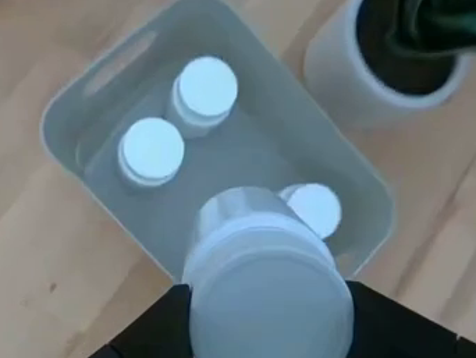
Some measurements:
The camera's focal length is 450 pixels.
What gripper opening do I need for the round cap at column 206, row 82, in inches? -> 1.4 in
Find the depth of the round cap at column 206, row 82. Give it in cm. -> 26.8 cm
